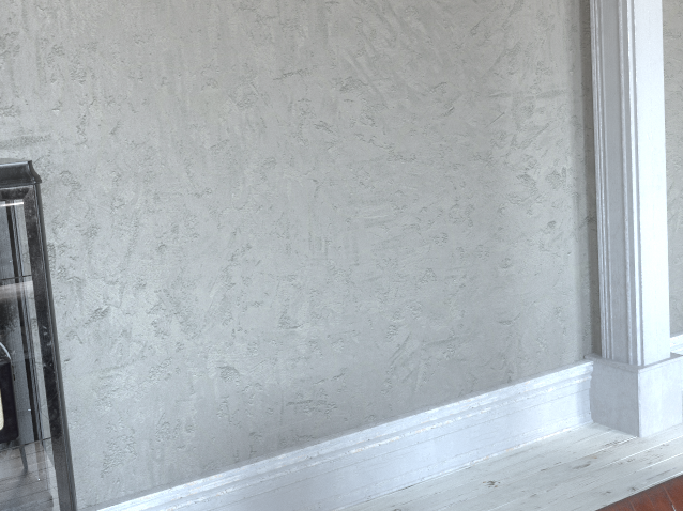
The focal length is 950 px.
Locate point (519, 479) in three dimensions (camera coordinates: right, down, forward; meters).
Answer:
(0.70, 0.89, 3.79)

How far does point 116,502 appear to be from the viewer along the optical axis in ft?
10.3

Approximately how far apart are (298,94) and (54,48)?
2.88 ft

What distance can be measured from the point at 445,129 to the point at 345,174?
1.65 ft

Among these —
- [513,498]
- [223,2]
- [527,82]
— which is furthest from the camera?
[527,82]

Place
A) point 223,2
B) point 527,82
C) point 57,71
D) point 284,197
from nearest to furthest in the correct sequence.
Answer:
point 57,71 < point 223,2 < point 284,197 < point 527,82

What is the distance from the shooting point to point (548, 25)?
398cm

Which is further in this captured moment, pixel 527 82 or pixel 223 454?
pixel 527 82

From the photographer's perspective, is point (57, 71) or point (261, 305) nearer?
point (57, 71)

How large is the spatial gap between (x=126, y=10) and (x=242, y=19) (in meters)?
0.41

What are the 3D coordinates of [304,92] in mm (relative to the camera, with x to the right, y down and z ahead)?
(-133, -587, 3386)

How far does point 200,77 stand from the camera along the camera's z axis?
3165 mm

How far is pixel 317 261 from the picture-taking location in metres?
3.49

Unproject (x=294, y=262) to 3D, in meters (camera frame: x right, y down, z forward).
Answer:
(-0.17, 0.02, 3.44)

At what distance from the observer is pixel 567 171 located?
4138mm

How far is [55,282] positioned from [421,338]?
149 centimetres

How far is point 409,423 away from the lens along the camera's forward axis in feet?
12.3

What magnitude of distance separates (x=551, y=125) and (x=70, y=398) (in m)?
2.28

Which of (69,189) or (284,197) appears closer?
(69,189)

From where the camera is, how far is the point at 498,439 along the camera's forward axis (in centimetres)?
406

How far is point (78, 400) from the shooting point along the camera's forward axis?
3.07 metres

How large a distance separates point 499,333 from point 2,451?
2259mm

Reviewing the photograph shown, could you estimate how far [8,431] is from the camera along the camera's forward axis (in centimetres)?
234
